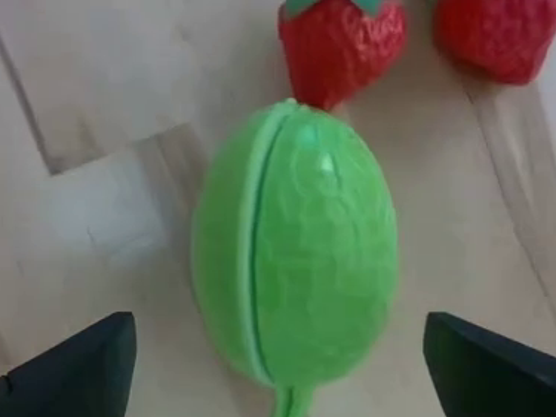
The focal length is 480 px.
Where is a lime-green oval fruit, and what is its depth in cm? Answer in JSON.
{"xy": [295, 238], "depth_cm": 10.2}
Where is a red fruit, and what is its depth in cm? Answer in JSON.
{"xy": [498, 21], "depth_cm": 12.0}
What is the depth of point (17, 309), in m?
0.141
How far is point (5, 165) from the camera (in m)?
0.137
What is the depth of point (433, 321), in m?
0.105
